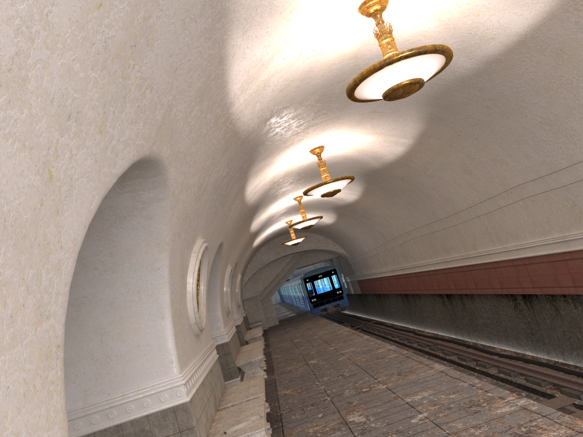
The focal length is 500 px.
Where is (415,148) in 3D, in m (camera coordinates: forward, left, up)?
(9.40, -2.32, 1.31)

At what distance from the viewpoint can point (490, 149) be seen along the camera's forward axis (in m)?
8.00

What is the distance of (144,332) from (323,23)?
11.0 ft

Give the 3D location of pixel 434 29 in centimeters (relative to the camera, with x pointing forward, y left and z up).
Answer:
(548, -155, 206)

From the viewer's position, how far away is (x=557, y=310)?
8.63 meters

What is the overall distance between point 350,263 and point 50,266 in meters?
22.8

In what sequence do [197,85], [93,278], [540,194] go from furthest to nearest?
[540,194] > [93,278] > [197,85]

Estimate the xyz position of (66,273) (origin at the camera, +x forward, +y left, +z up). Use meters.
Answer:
(2.25, 1.00, -0.25)

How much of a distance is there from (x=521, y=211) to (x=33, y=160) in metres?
8.22

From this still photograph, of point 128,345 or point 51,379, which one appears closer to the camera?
point 51,379

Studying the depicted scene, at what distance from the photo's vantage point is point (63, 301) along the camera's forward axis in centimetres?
221

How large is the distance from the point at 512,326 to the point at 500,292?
783 millimetres

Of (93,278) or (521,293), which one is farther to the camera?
(521,293)

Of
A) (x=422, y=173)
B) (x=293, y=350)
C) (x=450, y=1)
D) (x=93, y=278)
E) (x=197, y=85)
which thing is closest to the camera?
(x=197, y=85)

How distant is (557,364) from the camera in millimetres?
8989

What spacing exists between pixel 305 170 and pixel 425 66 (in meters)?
6.79

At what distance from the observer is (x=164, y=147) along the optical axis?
3.61 meters

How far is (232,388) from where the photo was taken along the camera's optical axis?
7.60 meters

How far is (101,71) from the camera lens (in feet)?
7.31

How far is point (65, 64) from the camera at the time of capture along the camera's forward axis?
6.29 ft

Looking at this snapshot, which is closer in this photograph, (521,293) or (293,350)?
(521,293)

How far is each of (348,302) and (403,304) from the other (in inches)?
389

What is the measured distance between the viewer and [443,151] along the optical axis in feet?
29.5
